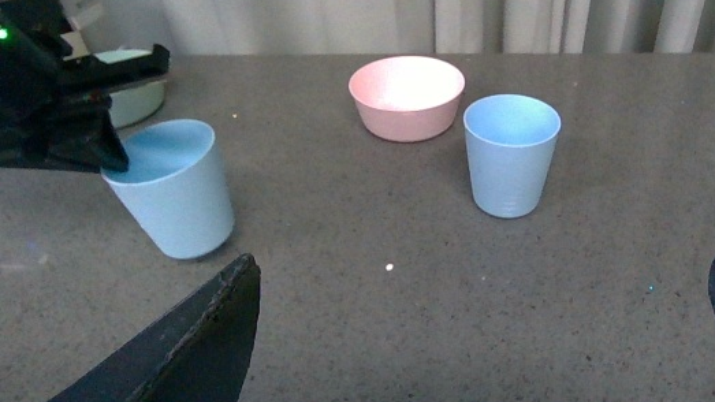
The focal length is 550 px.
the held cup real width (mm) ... 73
